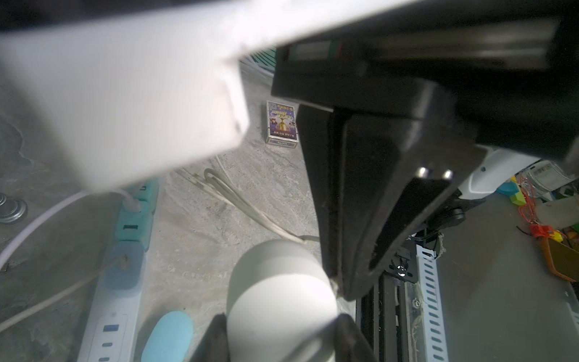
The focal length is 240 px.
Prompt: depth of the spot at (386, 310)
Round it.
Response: About 37 cm.

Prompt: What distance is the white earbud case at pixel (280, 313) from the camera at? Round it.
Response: I'd say 8 cm.

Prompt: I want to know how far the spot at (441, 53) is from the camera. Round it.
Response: 6 cm.

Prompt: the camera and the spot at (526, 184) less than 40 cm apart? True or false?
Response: False.

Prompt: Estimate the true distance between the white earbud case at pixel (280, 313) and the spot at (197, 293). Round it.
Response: 26 cm or so.

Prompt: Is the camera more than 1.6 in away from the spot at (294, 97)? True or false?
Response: True.

